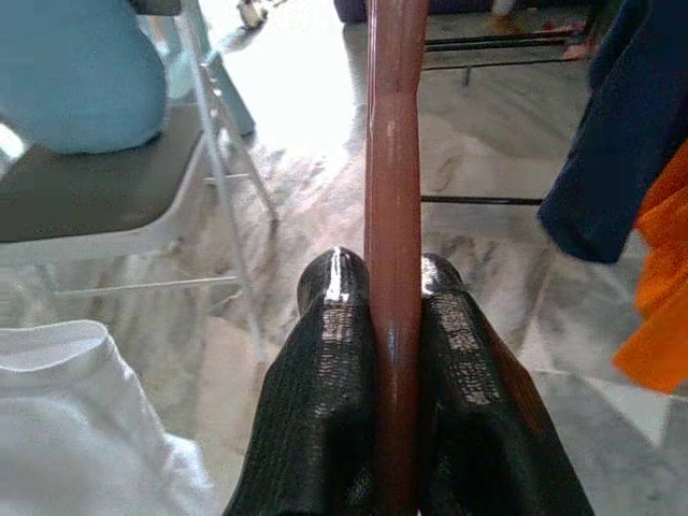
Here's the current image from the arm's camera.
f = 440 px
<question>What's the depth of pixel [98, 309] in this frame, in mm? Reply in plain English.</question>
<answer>Pixel [98, 309] lies at roughly 1044 millimetres from the camera.</answer>
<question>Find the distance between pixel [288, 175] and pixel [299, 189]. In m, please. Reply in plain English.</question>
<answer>The direct distance between pixel [288, 175] and pixel [299, 189] works out to 0.073 metres.</answer>
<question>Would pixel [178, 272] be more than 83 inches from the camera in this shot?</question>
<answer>no</answer>
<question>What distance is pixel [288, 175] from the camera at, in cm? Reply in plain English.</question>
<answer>Pixel [288, 175] lies at roughly 126.2 centimetres from the camera.</answer>
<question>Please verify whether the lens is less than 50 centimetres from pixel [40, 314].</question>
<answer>no</answer>
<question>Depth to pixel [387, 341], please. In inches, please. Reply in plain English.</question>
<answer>Seen from the camera, pixel [387, 341] lies at a depth of 2.7 inches.</answer>
